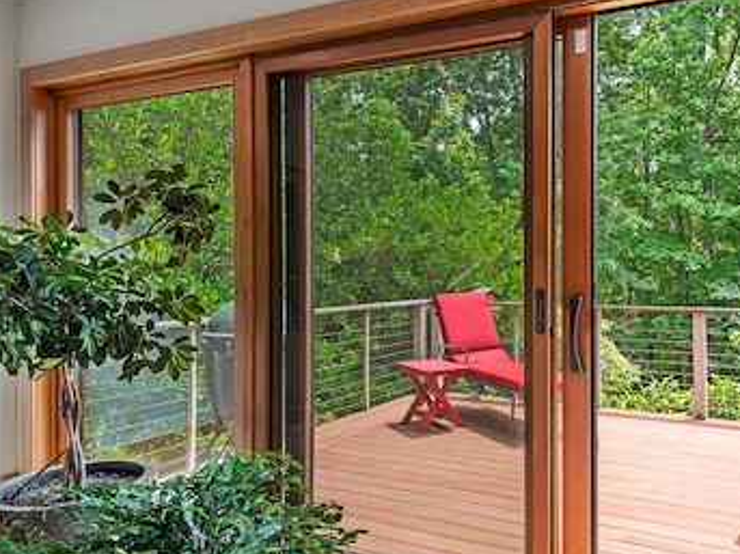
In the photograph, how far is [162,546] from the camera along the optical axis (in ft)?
4.04

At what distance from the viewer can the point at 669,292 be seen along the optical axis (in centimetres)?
548

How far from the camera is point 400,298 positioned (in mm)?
2315

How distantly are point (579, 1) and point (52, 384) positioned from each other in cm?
305

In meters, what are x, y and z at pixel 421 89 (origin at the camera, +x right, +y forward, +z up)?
(0.18, 2.26, 0.63)

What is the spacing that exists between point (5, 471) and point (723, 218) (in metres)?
5.10

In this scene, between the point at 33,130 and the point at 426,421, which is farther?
the point at 33,130

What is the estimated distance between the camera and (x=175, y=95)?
10.2 feet

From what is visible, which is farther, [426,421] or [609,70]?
[609,70]

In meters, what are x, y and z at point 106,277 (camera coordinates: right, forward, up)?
(-0.78, 2.27, 0.00)

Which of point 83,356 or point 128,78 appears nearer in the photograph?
point 83,356

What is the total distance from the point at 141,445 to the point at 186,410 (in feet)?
0.98

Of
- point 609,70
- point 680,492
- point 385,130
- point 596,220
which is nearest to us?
point 596,220

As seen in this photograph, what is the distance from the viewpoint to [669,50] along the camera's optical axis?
5.36 m

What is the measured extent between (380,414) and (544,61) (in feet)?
4.27

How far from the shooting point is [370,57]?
236 cm

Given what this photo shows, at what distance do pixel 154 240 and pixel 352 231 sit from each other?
1007 mm

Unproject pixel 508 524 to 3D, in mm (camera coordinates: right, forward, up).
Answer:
(437, 2076, -779)

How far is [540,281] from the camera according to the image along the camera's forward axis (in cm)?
197

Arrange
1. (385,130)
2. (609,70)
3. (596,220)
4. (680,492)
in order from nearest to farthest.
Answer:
(596,220) → (385,130) → (680,492) → (609,70)

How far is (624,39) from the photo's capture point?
5.46m

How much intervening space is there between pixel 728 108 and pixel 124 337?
499cm

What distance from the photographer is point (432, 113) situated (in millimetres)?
2234
